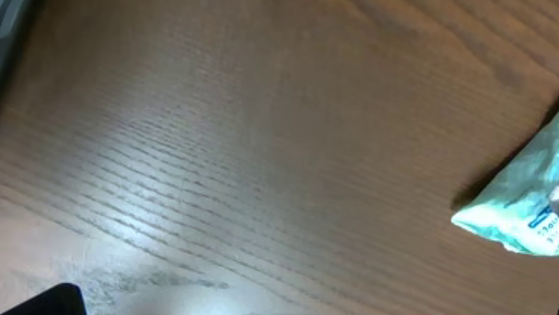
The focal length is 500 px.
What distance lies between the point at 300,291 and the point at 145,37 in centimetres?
18.1

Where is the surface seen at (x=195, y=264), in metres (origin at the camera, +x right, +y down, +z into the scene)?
(-0.051, 0.066, 0.313)

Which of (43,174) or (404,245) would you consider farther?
(404,245)

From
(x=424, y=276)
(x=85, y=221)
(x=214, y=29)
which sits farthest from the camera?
(x=424, y=276)

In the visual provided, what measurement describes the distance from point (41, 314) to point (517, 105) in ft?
0.95

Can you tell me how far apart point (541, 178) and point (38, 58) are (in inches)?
11.47

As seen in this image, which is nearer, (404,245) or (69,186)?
(69,186)

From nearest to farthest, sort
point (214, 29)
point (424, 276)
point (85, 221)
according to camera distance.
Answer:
1. point (214, 29)
2. point (85, 221)
3. point (424, 276)

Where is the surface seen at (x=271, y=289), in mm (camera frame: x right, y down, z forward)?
(-5, 84, 320)

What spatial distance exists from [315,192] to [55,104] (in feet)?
0.52

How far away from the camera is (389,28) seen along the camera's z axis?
0.932 ft

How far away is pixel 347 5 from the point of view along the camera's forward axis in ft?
0.92

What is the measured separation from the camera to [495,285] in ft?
1.08

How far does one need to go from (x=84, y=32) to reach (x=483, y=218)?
0.25 metres

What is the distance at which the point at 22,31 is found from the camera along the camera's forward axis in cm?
27.5

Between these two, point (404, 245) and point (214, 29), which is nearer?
point (214, 29)

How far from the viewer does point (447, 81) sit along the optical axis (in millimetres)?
293

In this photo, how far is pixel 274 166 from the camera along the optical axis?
30.0cm

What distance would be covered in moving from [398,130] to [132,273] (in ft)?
0.61

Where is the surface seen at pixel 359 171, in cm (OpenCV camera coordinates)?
(5.0, 0.8, 30.4)

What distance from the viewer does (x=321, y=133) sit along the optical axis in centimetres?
29.7

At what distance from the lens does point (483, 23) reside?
28.6 cm

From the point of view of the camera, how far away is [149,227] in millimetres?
305
